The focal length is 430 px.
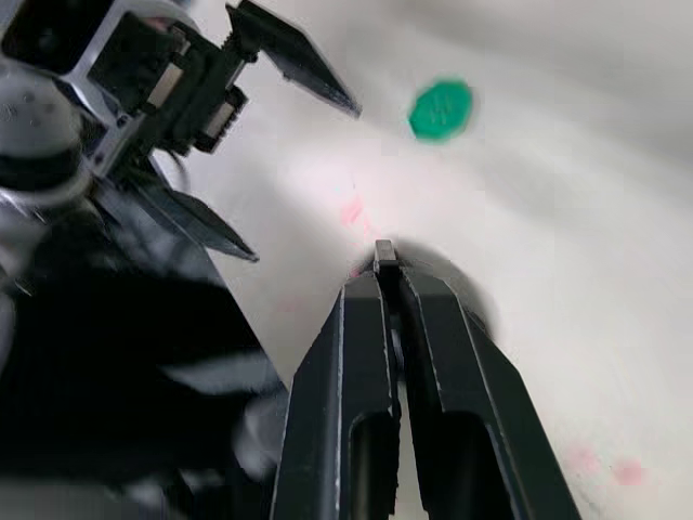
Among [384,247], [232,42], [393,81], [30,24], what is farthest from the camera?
[393,81]

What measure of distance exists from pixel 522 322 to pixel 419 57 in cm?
20.4

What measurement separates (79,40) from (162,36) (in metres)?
0.030

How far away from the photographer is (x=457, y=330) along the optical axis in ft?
0.223

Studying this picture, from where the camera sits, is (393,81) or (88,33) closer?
(88,33)

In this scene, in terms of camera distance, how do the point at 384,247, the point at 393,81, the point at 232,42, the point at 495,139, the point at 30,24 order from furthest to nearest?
the point at 393,81, the point at 495,139, the point at 232,42, the point at 30,24, the point at 384,247

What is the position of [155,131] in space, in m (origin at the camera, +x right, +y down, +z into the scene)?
(-0.081, -0.055, 0.182)

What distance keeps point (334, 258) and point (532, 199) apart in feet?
0.464

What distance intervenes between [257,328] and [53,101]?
204 mm

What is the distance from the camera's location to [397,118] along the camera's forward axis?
1.007 feet

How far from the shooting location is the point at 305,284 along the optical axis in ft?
1.061

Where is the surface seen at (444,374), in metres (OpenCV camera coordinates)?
(0.015, 0.017, 0.061)

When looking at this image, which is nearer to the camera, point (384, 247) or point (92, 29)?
point (384, 247)

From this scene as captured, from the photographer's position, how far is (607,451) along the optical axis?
19.5cm

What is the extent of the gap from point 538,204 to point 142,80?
0.212 meters

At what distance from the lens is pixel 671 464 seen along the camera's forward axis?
18.1 cm

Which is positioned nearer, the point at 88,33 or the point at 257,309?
the point at 88,33

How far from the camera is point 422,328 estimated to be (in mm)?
69

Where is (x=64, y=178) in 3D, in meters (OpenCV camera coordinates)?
(-0.179, -0.052, 0.270)

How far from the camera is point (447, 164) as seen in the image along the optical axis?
277mm

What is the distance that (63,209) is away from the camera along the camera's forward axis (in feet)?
0.949

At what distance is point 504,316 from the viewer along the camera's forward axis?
237mm

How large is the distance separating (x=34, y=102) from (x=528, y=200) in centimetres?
28.0
